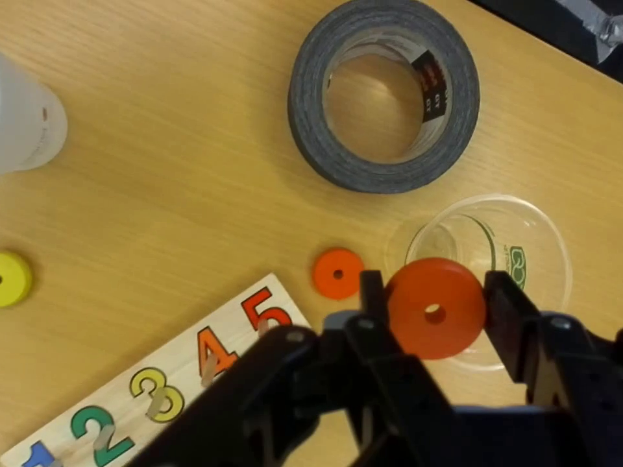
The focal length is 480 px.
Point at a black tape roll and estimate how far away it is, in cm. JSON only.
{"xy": [397, 30], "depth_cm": 29.5}
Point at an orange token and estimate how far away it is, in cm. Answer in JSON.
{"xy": [435, 289], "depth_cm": 16.8}
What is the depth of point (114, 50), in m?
0.313
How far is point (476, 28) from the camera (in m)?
0.348
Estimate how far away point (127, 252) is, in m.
0.325
